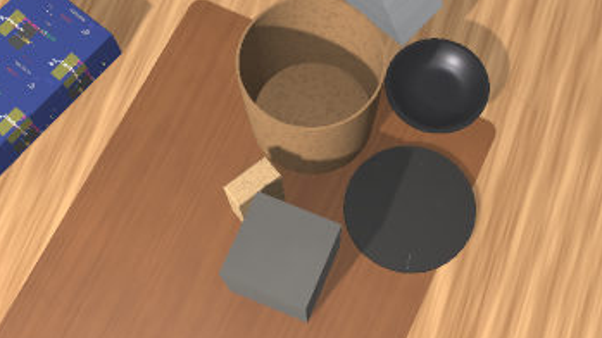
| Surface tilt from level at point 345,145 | 88° |
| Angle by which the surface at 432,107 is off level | 0° |
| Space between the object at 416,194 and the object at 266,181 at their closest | 4.3 centimetres |
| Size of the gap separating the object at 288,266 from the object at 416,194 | 1.1 centimetres |
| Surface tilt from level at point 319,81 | 0° |
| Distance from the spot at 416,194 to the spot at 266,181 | 11.7 centimetres |
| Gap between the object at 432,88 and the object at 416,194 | 1.2 centimetres |
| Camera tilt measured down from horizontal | 69° |
